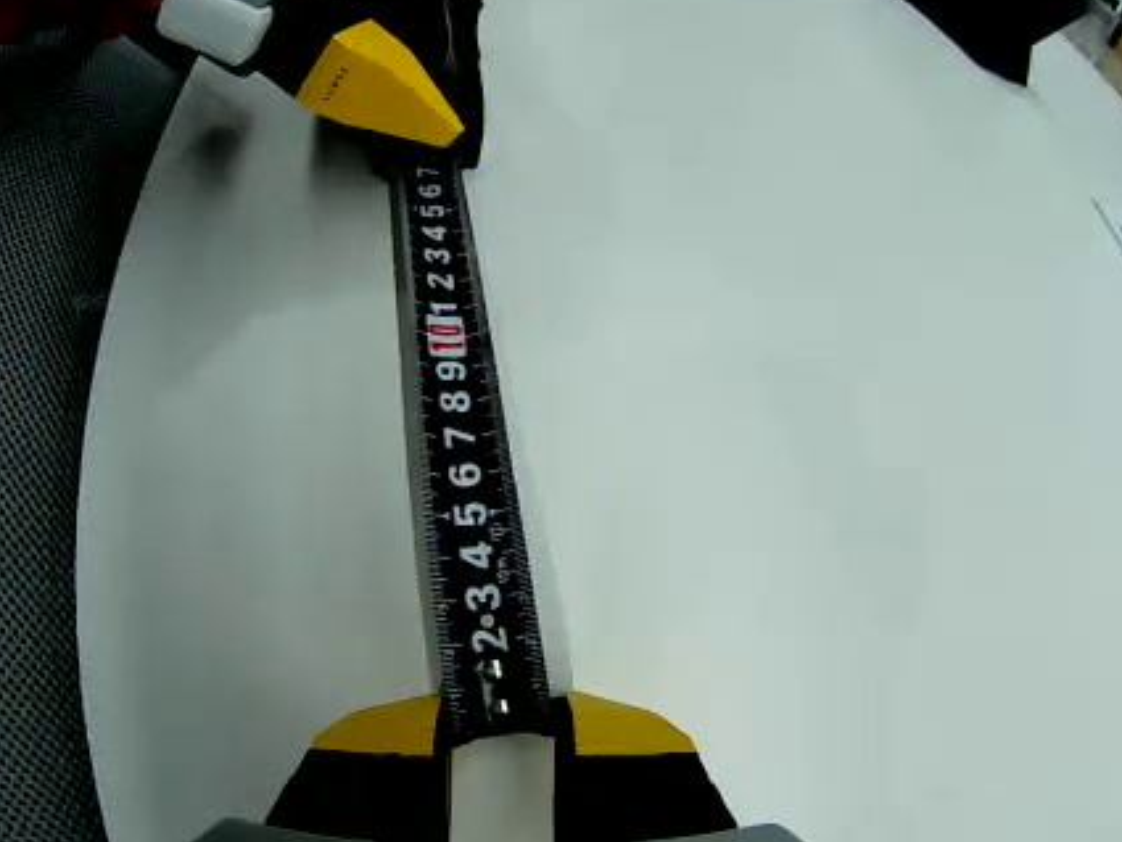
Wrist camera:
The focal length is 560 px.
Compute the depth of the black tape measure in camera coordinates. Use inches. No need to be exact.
Looking through the camera, the black tape measure is about 5 inches away.
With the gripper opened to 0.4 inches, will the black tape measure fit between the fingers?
No
